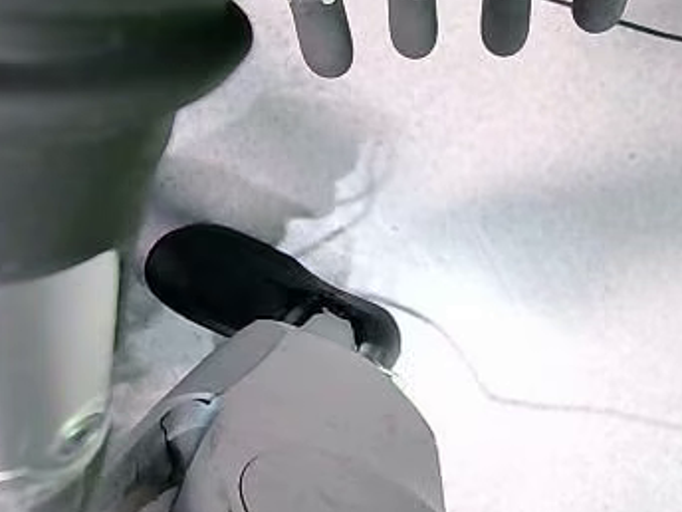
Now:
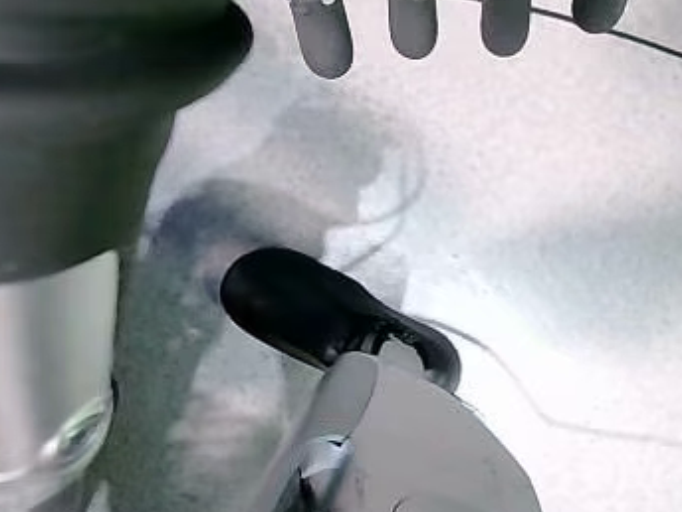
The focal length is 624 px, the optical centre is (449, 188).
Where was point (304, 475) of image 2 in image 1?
[170, 436]
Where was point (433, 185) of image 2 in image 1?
[369, 156]
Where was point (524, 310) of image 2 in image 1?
[465, 281]
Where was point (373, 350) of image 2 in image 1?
[298, 321]
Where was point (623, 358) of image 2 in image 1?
[565, 325]
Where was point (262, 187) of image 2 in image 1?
[189, 160]
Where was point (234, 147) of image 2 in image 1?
hidden
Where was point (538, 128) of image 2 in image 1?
[476, 96]
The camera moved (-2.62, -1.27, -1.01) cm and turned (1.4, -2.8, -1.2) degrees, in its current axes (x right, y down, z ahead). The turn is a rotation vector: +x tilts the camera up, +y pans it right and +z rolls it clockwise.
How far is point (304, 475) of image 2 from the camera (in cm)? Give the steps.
In image 1: (170, 436)
Lens distortion: small
Corrected for the turn = (170, 436) rotated by (-1.4, 2.8, 1.2) degrees = (198, 443)
Shift in x = 198 - 304 = -106 px
Pixels from centre = 198 - 449 = -251 px
Depth = (focal length × move right - pixels from centre × move ahead) / shift = (624 × (-2.62) - (-251) × (-1.01)) / (-106) = (-1634.88 - 253.51) / (-106) = -1888.39 / (-106) = 17.8 cm
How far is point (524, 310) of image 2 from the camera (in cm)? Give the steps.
In image 1: (465, 281)
Lens distortion: small
Corrected for the turn = (465, 281) rotated by (-1.4, 2.8, 1.2) degrees = (494, 298)
Shift in x = 494 - 524 = -30 px
Pixels from centre = 494 - 449 = 45 px
Depth = (focal length × move right - pixels from centre × move ahead) / shift = (624 × (-2.62) - 45 × (-1.01)) / (-30) = (-1634.88 - (-45.45)) / (-30) = -1589.43 / (-30) = 53.0 cm
